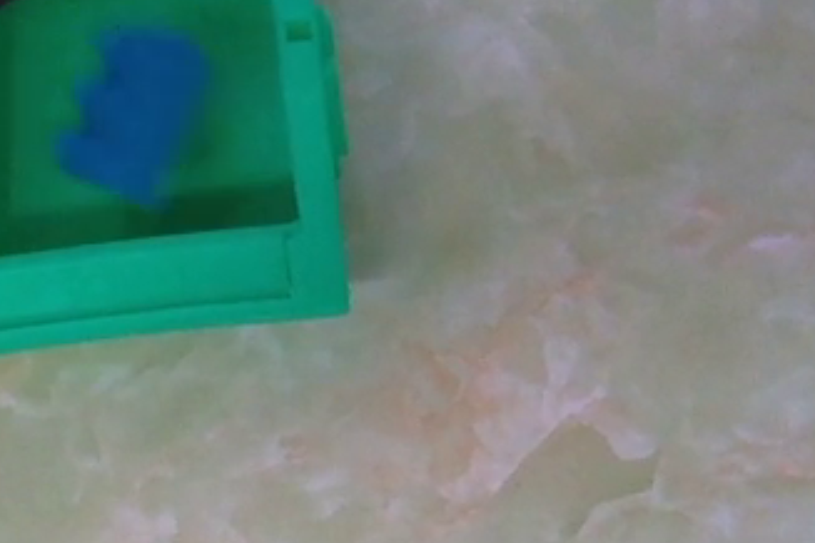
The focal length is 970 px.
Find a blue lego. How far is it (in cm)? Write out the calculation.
Position in the image: (140, 108)
Edges: (107, 187), (165, 30)
Size in pixels = √((165 − 107)² + (187 − 30)²) = 167 px
Physical size ≈ 5.5 cm
Distance = focal length × physical size / size in pixels = 970 × 5.5 / 167 = 31.9 cm
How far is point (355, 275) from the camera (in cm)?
30.5
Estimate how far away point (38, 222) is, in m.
0.313
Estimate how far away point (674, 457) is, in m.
0.284
